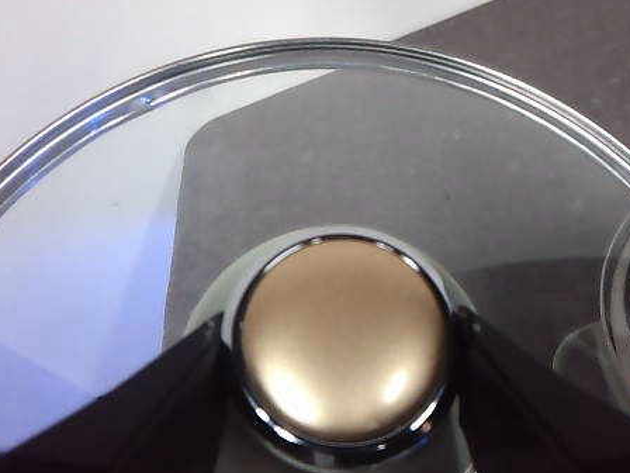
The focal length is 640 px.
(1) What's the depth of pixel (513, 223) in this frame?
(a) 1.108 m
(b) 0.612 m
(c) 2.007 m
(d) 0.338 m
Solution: b
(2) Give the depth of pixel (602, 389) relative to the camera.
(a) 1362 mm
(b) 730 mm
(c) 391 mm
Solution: c
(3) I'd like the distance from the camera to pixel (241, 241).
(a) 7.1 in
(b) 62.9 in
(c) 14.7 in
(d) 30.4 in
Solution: d
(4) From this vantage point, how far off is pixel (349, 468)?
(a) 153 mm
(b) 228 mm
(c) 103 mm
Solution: c
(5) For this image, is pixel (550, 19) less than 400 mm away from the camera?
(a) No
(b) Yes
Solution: a
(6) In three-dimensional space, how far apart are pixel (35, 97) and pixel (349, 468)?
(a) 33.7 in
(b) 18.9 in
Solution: a
